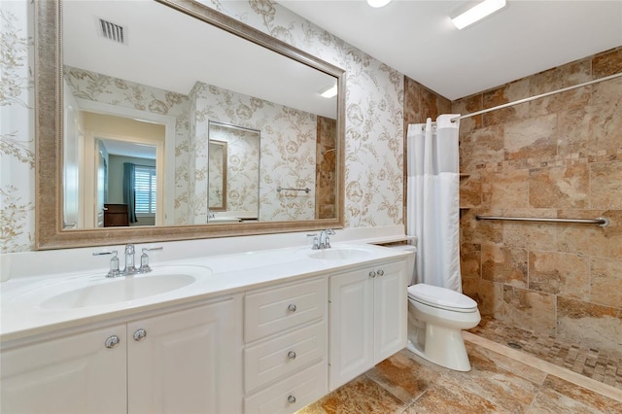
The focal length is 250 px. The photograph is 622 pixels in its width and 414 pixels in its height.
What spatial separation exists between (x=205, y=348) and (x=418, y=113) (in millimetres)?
2543

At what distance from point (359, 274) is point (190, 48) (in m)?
1.43

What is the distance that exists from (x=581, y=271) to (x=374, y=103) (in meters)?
2.13

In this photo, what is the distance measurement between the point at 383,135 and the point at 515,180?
54.2 inches

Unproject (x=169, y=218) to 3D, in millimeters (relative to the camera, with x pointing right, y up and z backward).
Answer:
(-694, -55, -1220)

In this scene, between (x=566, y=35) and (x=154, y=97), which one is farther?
(x=566, y=35)

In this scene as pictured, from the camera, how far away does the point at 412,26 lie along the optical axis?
5.44 ft

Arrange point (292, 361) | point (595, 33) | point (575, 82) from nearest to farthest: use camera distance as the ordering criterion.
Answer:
point (292, 361)
point (595, 33)
point (575, 82)

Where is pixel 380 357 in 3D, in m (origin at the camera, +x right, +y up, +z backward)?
(0.38, -0.82, -1.35)

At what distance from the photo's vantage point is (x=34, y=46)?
0.93 m

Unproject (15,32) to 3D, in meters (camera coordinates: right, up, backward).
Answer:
(-1.07, 0.63, -0.90)

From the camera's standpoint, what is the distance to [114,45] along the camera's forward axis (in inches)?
43.4

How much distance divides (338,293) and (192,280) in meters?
0.64

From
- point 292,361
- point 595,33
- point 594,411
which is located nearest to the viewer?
point 292,361

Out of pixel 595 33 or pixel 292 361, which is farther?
pixel 595 33

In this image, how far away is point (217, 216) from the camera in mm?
1363

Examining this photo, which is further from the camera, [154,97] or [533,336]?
[533,336]

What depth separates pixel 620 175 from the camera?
1824mm

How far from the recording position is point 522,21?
5.27ft

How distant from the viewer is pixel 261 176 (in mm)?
1533

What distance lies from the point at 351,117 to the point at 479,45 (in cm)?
108

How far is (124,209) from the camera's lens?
43.8 inches

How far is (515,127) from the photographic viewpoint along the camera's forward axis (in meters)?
2.35
